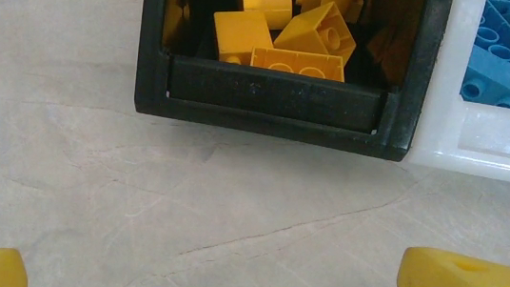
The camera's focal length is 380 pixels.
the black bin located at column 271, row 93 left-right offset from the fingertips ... Right 2.7cm.
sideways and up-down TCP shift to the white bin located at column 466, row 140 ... Right 10.3cm / up 0.3cm.
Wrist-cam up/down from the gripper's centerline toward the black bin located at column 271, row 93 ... Up.
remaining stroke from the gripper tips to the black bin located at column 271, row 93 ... 8.3cm.
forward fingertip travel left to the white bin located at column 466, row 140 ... 6.3cm.
